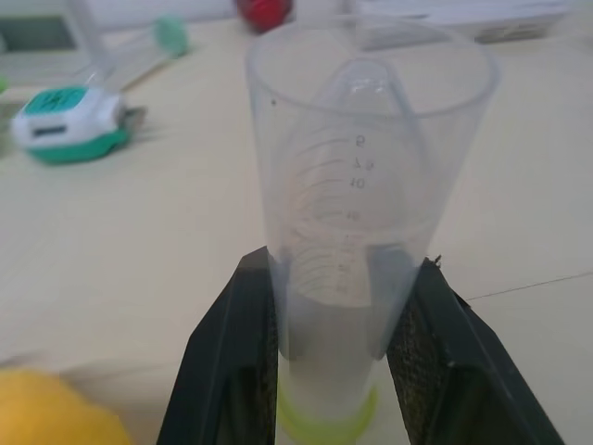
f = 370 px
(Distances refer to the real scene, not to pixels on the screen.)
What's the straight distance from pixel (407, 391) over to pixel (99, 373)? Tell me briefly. About 0.138 metres, straight-line.
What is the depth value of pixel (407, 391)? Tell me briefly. Estimated at 0.072 metres.
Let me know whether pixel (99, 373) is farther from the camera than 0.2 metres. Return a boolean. false
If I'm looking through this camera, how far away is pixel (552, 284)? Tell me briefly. Somewhere near 0.175 metres.
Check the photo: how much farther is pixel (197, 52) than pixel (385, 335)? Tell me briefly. About 0.316 metres.
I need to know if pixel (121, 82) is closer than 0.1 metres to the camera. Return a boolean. false
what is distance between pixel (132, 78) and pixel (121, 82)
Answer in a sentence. I get 0.012 metres.
